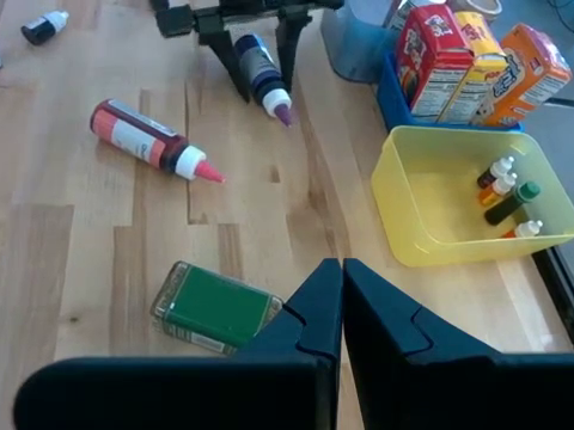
In camera coordinates, the yellow bin located at (410, 215) has a depth of 12.8 in.
The estimated depth of pixel (352, 191) from the camera is 15.4 in.
Looking through the camera, pixel (238, 105) is about 16.3 in away.
The z-distance from the camera to pixel (520, 306) is 14.6 in.
Pixel (372, 160) has a depth from the camera of 16.5 in.
